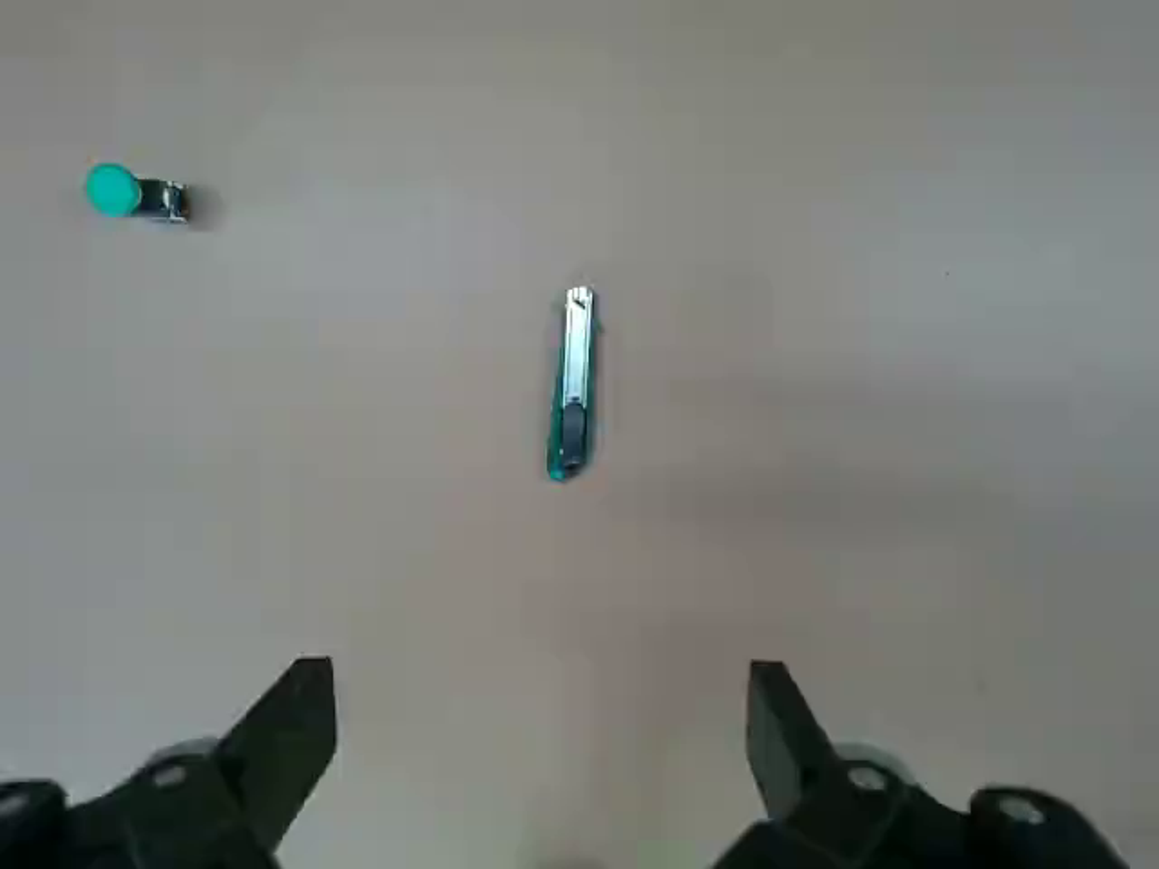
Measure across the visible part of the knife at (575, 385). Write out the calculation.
Real span: about 17.2 cm
Endpoints: (566, 480), (586, 287)
Span in pixels = sqrt((586 - 566)^2 + (480 - 287)^2) = 194 px
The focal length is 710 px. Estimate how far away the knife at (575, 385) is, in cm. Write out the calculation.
Depth = focal length * real span / span in pixels = 710 * 17.2 / 194 = 62.9 cm
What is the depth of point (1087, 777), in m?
0.69
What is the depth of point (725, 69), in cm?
57.9
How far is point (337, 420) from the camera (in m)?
0.64
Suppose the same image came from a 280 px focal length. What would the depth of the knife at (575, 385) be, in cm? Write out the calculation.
Depth = focal length * real span / span in pixels = 280 * 17.2 / 194 = 24.8 cm
